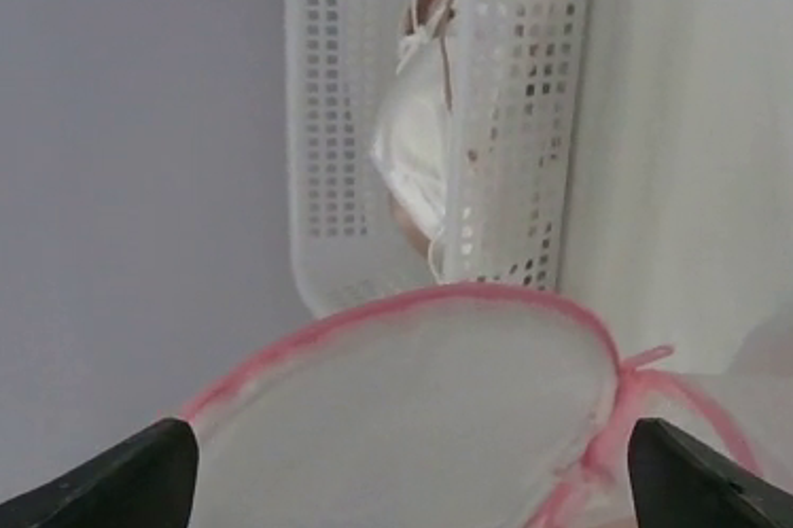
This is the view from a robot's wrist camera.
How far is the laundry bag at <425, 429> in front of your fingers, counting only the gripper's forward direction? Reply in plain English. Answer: Estimated 1.9 in.
